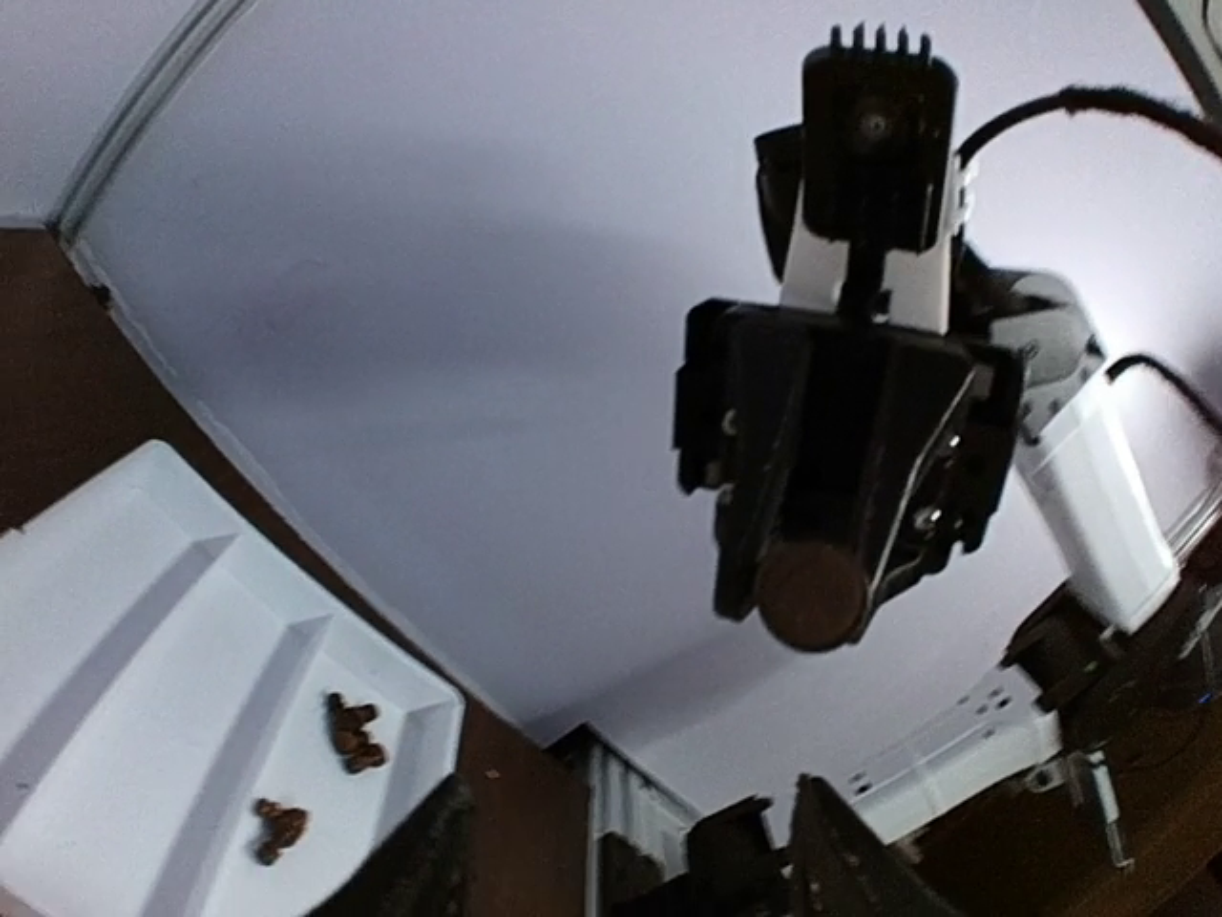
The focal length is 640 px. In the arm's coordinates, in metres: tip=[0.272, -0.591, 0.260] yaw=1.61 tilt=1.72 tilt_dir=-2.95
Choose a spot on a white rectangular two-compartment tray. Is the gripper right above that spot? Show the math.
White rectangular two-compartment tray: pixel (172, 650)
Spot straight below the gripper: below the picture
Error right in the picture: about -0.114 m
Error up in the picture: about 0.172 m
Picture right, in the arm's axes = (cos(yaw), sin(yaw)) = (cos(1.61), sin(1.61)) = (-0.039, 0.999)
Picture up, in the arm's axes = (-sin(yaw), cos(yaw)) = (-0.999, -0.039)
Move = error right * picture right + error up * picture up = -0.114 * (-0.039, 0.999) + 0.172 * (-0.999, -0.039) = (-0.167, -0.121) m
Goal = tip + move = (0.272, -0.591) + (-0.167, -0.121) = (0.105, -0.712) m
Distance to move = sqrt((-0.167)^2 + (-0.121)^2) = 0.206 m
Lined up (within 0.02 m)? 0.206 >= 0.02, so no
